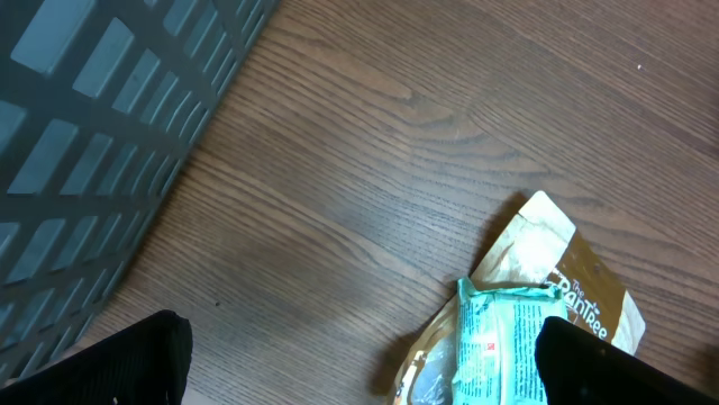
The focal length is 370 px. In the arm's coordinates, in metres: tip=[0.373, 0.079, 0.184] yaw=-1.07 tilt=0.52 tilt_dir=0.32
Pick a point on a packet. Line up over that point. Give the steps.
Packet: at (540, 253)
Spot straight below the gripper: (334, 259)
Error right in the picture ≈ 0.150 m
Error up in the picture ≈ 0.008 m
Picture right, in the arm's axes = (cos(yaw), sin(yaw)) = (cos(-1.07), sin(-1.07)) = (0.480, -0.877)
Picture up, in the arm's axes = (-sin(yaw), cos(yaw)) = (0.877, 0.480)
Move = error right * picture right + error up * picture up = 0.150 * (0.480, -0.877) + 0.008 * (0.877, 0.480) = (0.079, -0.128) m
Goal = tip + move = (0.373, 0.079) + (0.079, -0.128) = (0.452, -0.049) m
Length of the move = sqrt(0.079^2 + (-0.128)^2) = 0.150 m
Already lined up (within 0.02 m)? 0.150 >= 0.02, so no
